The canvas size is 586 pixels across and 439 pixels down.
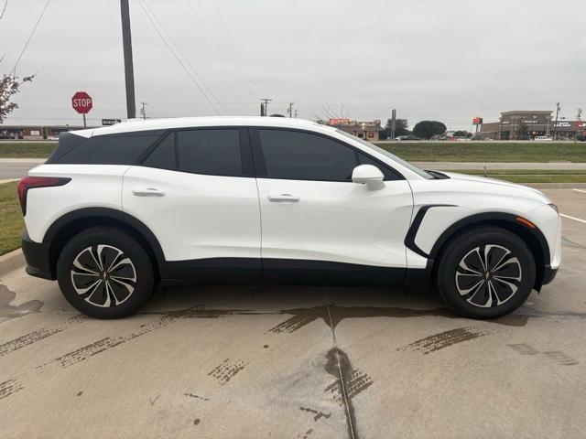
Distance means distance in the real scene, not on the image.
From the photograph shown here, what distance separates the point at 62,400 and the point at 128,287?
1109mm

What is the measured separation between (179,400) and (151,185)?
1.69 metres

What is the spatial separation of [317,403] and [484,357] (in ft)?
4.23

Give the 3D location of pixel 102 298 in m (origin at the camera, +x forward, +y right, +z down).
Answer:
(3.51, -1.59, 0.66)

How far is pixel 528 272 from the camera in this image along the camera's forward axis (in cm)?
335

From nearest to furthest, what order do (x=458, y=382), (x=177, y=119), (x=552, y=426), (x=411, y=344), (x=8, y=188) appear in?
(x=552, y=426) < (x=458, y=382) < (x=411, y=344) < (x=177, y=119) < (x=8, y=188)

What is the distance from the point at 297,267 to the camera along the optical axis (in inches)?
133

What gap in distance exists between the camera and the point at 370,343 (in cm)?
313

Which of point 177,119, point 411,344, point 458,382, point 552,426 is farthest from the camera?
point 177,119

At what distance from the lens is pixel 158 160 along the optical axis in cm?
349

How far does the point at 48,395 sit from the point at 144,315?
3.72 ft

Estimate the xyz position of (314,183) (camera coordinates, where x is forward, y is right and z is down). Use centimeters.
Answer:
(337, 17, -29)

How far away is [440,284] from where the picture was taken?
11.1 feet

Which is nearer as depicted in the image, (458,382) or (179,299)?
(458,382)

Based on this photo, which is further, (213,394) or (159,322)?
(159,322)

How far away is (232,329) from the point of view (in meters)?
3.36

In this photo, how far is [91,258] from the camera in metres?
3.45

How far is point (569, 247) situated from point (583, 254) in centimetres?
36

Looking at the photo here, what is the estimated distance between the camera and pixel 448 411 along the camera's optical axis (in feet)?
7.77

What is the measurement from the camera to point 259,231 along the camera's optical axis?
338 centimetres

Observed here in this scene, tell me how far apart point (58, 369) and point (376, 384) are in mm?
2114

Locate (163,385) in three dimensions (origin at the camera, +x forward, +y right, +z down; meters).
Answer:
(2.63, -0.81, 1.04)

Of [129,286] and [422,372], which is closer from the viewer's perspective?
[422,372]
